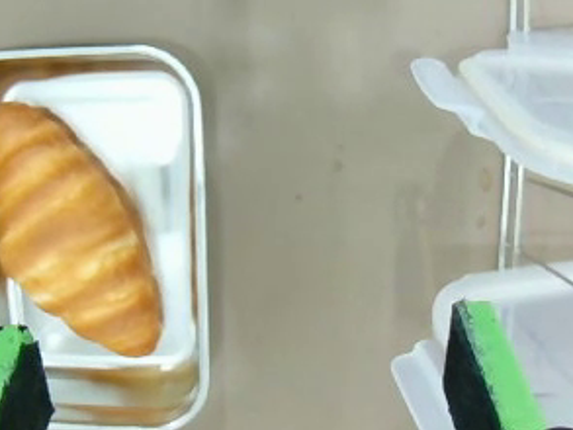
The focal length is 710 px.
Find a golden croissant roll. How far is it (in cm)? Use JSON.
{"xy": [69, 235], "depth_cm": 32.9}
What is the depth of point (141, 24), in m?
0.36
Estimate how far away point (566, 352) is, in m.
0.28
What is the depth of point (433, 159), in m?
0.36
